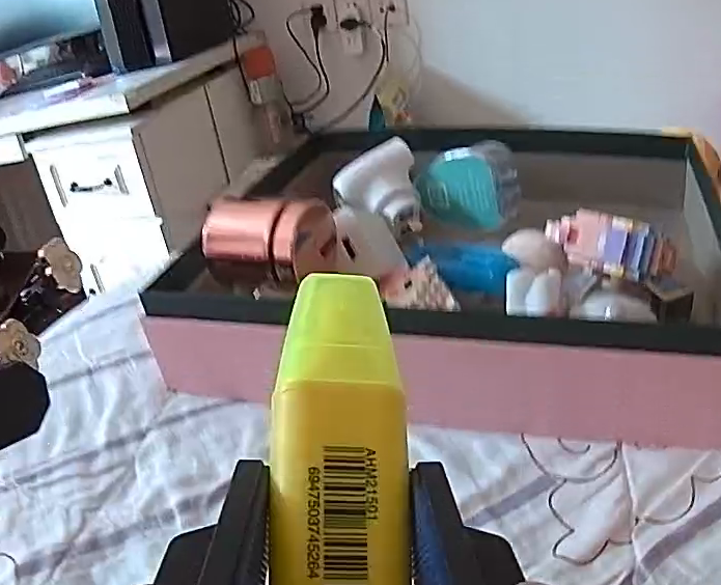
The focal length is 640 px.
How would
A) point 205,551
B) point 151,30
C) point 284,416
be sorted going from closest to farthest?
point 205,551, point 284,416, point 151,30

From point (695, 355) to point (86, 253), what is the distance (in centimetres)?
130.9

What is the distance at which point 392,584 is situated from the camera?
3.93 inches

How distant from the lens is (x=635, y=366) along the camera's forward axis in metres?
0.228

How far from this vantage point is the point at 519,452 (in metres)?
0.253

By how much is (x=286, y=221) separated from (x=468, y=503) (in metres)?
0.150

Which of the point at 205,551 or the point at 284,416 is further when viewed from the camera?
the point at 284,416

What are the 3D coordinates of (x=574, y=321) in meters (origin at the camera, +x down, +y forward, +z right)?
(0.010, 0.231, 0.080)

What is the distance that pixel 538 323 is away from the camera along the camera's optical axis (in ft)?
0.775

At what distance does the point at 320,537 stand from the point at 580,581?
0.450 ft

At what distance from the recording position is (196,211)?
4.276ft

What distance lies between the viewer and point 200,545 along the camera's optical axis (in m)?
0.093

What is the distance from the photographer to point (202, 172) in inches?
51.58

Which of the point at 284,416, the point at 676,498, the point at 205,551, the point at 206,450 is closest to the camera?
the point at 205,551

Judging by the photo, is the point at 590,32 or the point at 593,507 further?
the point at 590,32

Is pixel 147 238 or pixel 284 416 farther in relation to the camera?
pixel 147 238

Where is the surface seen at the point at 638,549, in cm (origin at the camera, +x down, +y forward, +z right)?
(9.1, 20.1, 10.1)

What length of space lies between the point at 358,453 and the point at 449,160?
0.320m

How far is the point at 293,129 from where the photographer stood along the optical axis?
1529 millimetres

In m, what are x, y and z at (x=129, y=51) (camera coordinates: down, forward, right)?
(-0.522, 1.241, -0.489)

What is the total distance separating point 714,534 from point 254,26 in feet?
5.041

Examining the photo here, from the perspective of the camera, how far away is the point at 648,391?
232 mm

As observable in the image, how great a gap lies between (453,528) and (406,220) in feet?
1.082
